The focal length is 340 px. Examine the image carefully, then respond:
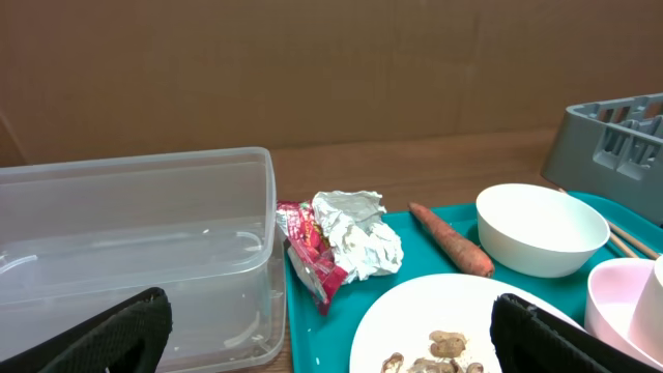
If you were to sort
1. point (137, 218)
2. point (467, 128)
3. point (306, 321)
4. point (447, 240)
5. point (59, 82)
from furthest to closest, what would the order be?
point (467, 128)
point (59, 82)
point (137, 218)
point (447, 240)
point (306, 321)

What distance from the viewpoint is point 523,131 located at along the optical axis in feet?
2.17

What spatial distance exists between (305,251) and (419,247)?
132 millimetres

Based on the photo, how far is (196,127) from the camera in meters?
0.59

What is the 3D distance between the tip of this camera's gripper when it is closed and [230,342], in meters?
0.19

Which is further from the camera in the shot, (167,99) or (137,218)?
(167,99)

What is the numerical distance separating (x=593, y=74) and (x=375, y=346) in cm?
69.4

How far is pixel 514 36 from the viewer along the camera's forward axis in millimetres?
581

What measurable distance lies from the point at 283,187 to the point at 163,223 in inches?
6.71

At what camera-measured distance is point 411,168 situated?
53.6cm

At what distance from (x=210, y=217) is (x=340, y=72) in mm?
330

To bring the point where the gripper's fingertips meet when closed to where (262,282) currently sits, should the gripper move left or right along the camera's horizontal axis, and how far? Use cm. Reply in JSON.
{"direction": "left", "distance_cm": 4.6}

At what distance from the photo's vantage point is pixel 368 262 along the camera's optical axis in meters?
0.31

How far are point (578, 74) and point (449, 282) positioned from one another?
583mm

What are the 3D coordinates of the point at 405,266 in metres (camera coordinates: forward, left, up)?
(0.343, -0.075, -0.081)

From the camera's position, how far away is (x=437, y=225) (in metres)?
0.36

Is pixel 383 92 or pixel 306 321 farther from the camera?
pixel 383 92

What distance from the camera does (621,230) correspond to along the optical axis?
0.38m

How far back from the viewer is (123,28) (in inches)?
19.76

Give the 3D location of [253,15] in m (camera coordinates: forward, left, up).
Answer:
(0.511, 0.121, 0.263)

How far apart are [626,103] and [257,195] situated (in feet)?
1.79

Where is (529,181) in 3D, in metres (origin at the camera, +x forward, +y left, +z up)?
(0.493, -0.291, 0.008)

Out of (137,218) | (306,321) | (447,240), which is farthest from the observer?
(137,218)

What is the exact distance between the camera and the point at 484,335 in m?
0.26

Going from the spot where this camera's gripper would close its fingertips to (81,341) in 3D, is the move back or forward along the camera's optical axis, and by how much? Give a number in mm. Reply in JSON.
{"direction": "back", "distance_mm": 32}

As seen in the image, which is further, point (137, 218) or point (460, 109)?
point (460, 109)

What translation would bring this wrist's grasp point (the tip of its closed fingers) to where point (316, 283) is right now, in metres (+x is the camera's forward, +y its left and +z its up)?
(0.187, 0.012, -0.047)
